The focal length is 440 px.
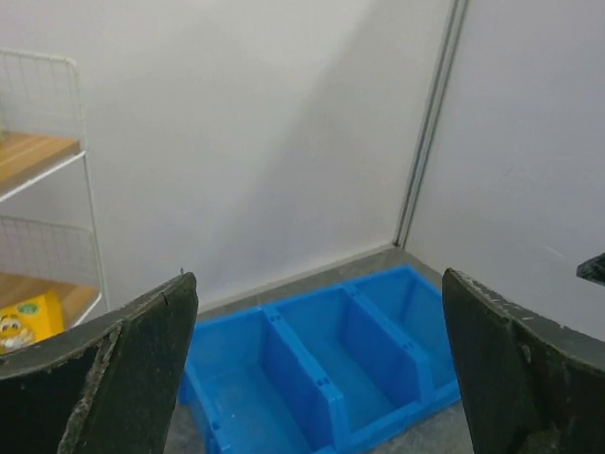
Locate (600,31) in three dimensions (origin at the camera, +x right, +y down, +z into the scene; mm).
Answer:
(501, -329, 700)

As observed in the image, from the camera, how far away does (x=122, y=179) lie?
2.152 ft

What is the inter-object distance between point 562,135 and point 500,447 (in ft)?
2.754

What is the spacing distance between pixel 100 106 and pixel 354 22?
454mm

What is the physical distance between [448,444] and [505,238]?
0.469 m

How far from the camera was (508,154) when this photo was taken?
87.2 cm

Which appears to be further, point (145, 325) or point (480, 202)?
point (480, 202)

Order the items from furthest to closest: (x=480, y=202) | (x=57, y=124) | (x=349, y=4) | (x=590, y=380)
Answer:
(x=480, y=202), (x=349, y=4), (x=57, y=124), (x=590, y=380)

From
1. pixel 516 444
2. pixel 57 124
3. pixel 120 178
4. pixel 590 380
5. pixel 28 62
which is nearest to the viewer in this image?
pixel 590 380

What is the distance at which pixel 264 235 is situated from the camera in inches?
34.42

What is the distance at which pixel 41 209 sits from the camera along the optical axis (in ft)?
1.999

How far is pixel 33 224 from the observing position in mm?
611

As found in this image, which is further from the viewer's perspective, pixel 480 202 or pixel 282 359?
pixel 480 202

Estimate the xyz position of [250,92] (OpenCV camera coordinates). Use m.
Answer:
(-0.084, -0.220, 0.718)

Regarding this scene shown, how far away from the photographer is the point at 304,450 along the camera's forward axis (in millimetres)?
591

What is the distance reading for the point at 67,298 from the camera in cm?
44.6

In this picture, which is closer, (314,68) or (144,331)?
(144,331)

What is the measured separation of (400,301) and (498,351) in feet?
2.454

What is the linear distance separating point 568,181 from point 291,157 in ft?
1.718

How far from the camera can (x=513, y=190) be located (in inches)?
34.54

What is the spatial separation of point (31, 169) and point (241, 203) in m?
0.475

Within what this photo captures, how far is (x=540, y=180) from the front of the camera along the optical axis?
828 mm

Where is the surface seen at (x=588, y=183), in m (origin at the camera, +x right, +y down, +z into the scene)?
(0.521, -0.079, 0.759)
